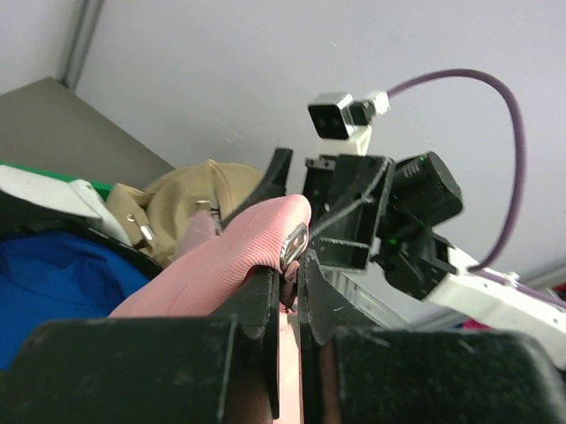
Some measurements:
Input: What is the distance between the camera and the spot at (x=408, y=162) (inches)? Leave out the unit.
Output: 14.2
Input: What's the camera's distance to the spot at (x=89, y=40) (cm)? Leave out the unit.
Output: 64.8
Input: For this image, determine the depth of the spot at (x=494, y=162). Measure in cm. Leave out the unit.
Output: 63.3
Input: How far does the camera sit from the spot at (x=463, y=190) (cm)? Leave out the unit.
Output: 67.7
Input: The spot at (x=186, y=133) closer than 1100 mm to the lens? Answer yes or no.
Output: Yes.
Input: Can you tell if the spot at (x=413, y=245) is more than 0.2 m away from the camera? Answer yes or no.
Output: Yes.
